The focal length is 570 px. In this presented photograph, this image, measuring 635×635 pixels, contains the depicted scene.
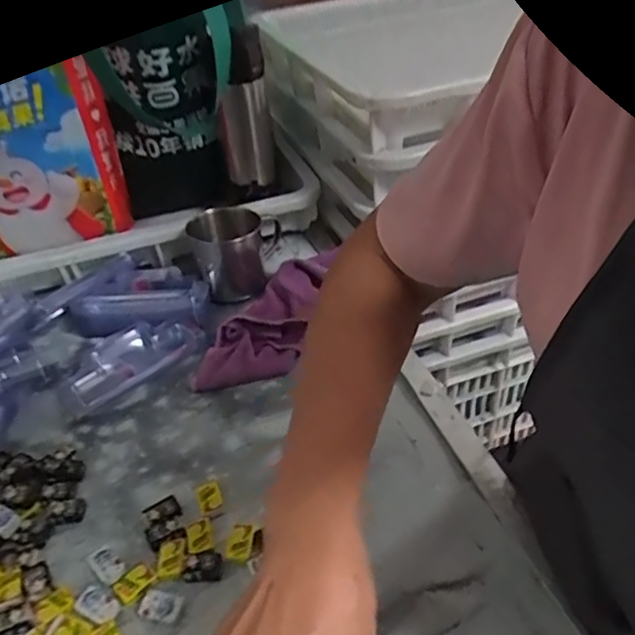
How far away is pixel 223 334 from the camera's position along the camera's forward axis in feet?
1.86

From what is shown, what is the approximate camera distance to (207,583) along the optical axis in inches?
15.10

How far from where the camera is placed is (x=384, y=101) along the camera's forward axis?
0.54m

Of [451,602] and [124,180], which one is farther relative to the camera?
[124,180]

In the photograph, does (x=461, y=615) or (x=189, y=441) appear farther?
(x=189, y=441)

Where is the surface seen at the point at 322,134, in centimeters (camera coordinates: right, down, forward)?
(0.6, -22.1, 68.7)

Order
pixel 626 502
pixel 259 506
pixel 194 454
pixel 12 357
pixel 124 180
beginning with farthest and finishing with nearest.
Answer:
pixel 124 180, pixel 12 357, pixel 194 454, pixel 259 506, pixel 626 502

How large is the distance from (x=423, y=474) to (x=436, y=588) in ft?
0.30

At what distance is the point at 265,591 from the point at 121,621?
0.509ft

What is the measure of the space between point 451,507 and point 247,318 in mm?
262

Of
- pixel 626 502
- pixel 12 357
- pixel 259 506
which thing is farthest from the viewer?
pixel 12 357

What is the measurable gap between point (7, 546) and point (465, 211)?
0.40 metres

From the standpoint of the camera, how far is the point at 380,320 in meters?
0.36

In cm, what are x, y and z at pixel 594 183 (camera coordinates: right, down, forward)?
(12.5, -6.1, 25.8)

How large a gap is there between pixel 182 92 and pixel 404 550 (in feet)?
1.62

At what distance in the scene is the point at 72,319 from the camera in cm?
60.3

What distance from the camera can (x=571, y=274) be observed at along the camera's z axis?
10.97 inches

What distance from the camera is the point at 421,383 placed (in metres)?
0.52

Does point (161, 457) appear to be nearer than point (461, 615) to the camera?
No

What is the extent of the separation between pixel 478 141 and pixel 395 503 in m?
0.26

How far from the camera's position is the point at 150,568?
391 mm

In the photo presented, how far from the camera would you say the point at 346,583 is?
0.27 metres

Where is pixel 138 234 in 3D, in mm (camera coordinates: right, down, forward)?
(-209, -97, 665)
